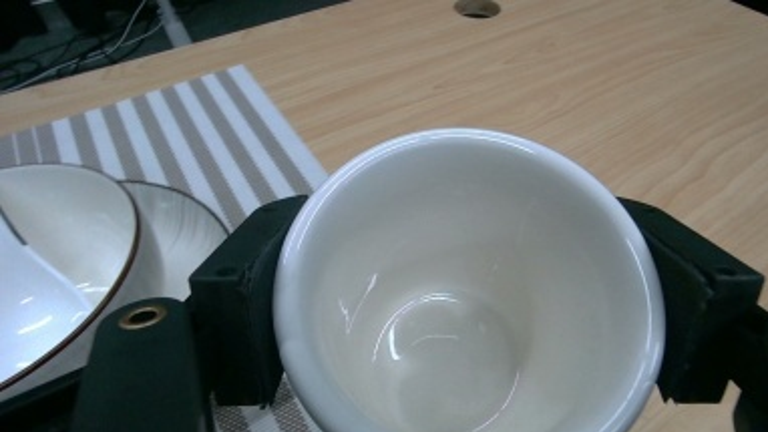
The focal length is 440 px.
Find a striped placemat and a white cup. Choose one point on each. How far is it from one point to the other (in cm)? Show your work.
Striped placemat: at (200, 137), depth ≈ 32.3 cm
White cup: at (469, 298), depth ≈ 11.0 cm
Gap in the image plane ≈ 20.1 cm
Depth gap = 32.3 - 11.0 = 21.3 cm
Straight-line distance = sqrt(gap in the image plane^2 + depth gap^2) = sqrt(20.1^2 + 21.3^2) = 29.3 cm
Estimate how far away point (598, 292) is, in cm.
8.9
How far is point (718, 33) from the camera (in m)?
0.43
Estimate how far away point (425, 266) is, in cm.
10.6
